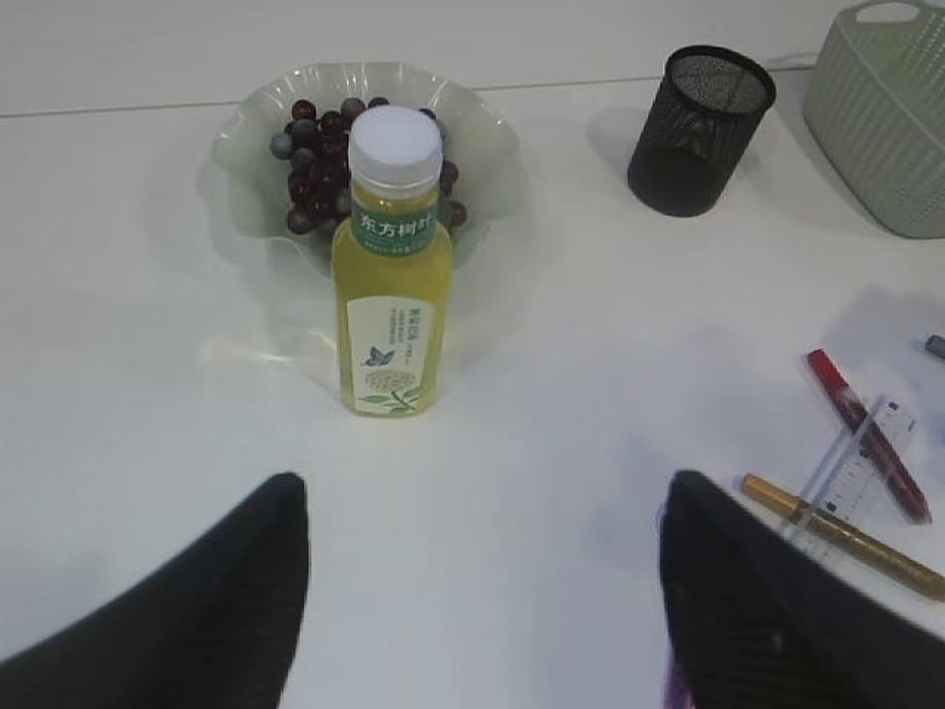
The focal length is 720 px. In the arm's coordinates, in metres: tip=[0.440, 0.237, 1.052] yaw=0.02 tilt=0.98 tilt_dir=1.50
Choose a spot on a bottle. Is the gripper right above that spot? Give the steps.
Bottle: at (392, 279)
Spot straight below the gripper: below the picture
Gap right in the picture ≈ -0.021 m
Gap up in the picture ≈ 0.176 m
Picture right, in the arm's axes = (cos(yaw), sin(yaw)) = (cos(0.02), sin(0.02)) = (1.000, 0.020)
Picture up, in the arm's axes = (-sin(yaw), cos(yaw)) = (-0.020, 1.000)
Move = gap right × picture right + gap up × picture up = -0.021 × (1.000, 0.020) + 0.176 × (-0.020, 1.000) = (-0.025, 0.176) m
New position = tip + move = (0.440, 0.237) + (-0.025, 0.176) = (0.415, 0.413) m
Length of the move = √((-0.025)² + 0.176²) = 0.178 m
Lined up (within 0.02 m)? 0.178 ≥ 0.02, so no
